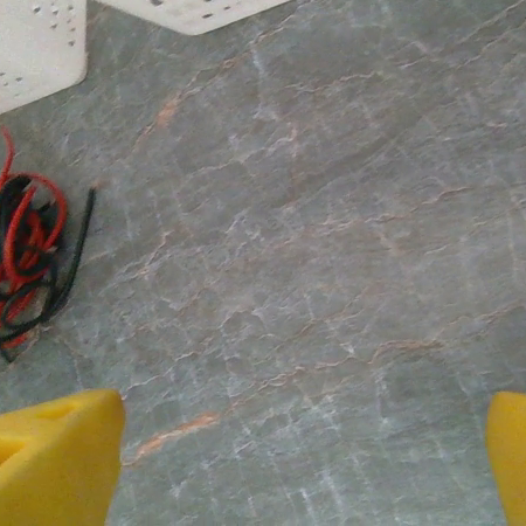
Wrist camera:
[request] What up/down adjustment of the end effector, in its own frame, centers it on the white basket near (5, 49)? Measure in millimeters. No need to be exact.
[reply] Move the gripper 60 mm up.
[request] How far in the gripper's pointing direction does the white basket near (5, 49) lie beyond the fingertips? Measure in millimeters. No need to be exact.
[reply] About 183 mm, forward only.
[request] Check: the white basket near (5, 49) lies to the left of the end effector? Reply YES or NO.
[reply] YES
